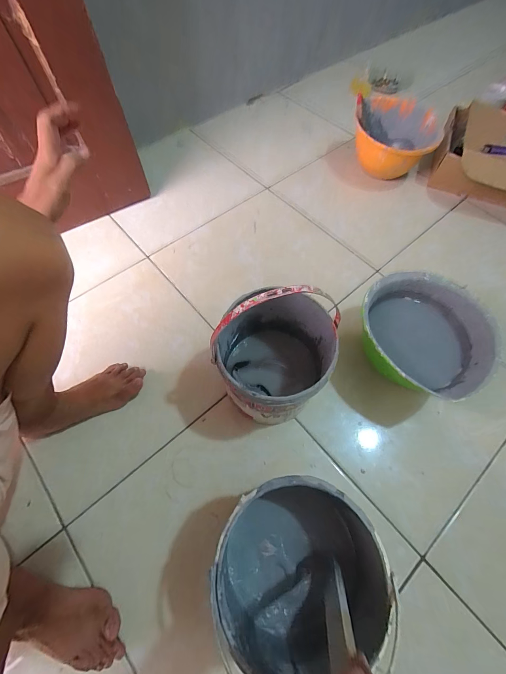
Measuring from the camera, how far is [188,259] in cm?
72.1

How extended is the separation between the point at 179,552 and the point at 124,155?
83.2cm

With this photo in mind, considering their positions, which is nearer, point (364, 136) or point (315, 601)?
point (315, 601)

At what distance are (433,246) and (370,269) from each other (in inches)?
8.18

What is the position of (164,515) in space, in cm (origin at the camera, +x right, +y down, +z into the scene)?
(-14.5, 29.0, 47.1)

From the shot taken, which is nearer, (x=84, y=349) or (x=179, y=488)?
(x=179, y=488)

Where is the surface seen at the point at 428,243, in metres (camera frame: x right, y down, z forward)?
(0.470, -0.253, 0.775)

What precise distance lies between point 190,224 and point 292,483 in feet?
2.272

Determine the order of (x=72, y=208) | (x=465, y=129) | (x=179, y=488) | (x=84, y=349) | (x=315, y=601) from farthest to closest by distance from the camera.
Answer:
1. (x=465, y=129)
2. (x=72, y=208)
3. (x=84, y=349)
4. (x=179, y=488)
5. (x=315, y=601)

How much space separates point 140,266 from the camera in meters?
0.710

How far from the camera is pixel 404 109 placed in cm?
88.9

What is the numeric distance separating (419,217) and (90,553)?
1.060 meters

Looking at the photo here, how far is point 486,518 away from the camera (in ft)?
1.589

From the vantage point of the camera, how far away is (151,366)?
1.927 ft

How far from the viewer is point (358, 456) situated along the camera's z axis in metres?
0.517

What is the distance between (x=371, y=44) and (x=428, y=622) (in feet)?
7.276

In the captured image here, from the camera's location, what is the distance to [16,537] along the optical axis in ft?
1.507

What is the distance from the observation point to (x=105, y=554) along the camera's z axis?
0.456 m

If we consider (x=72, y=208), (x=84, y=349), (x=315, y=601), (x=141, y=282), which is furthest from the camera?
(x=72, y=208)

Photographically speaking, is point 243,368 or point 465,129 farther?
point 465,129

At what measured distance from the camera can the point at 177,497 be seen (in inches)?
18.94

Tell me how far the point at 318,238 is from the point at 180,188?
440mm

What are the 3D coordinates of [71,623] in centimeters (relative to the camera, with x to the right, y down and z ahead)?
(-23.7, 37.4, 37.9)
